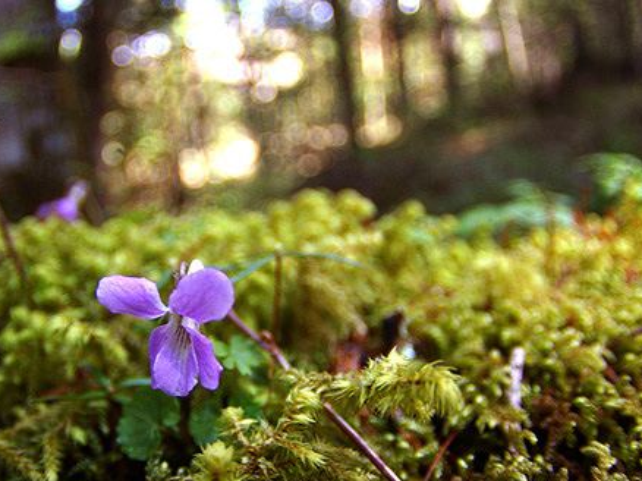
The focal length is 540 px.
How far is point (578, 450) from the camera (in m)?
0.094
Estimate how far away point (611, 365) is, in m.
0.106
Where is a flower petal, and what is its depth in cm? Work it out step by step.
Pixel: (172, 361)
Edge pixels: (166, 324), (178, 396)
Apparent size = sqrt((178 - 166)^2 + (396 - 324)^2) = 73 px
Actual size ≈ 1.1 cm
Distance = focal length * actual size / apparent size = 540 * 1.1 / 73 = 8.1 cm
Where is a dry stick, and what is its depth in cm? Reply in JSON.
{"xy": [349, 430], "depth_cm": 8.1}
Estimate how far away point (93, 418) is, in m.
0.103
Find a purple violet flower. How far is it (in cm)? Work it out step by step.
Pixel: (181, 327)
Edge pixels: (142, 277), (214, 389)
Apparent size = sqrt((214 - 142)^2 + (389 - 277)^2) = 133 px
Actual size ≈ 1.9 cm
Distance = focal length * actual size / apparent size = 540 * 1.9 / 133 = 7.7 cm
